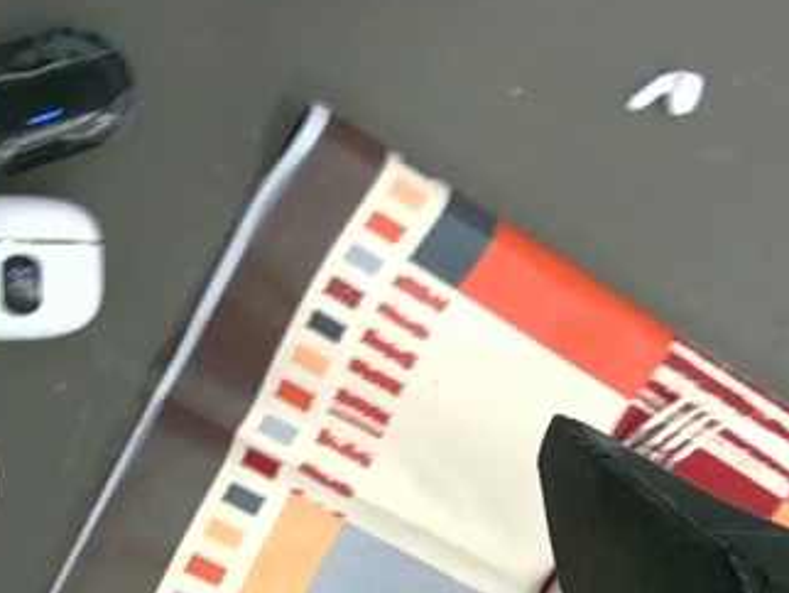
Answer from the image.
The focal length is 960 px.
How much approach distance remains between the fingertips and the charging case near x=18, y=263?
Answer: 12.2 cm
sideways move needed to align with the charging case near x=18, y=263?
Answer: left by 7.5 cm
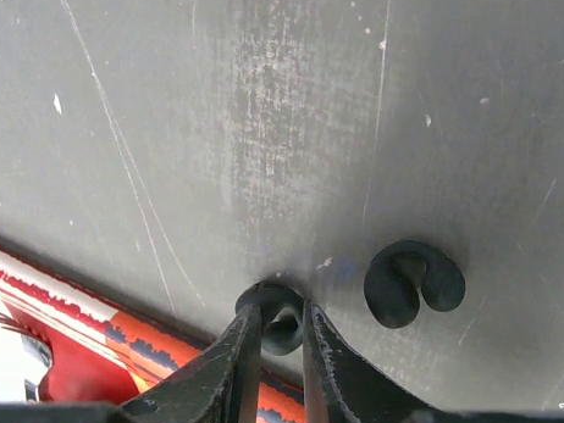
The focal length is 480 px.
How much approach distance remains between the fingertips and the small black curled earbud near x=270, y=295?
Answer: 0.8 cm
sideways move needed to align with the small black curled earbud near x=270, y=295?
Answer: left by 0.4 cm
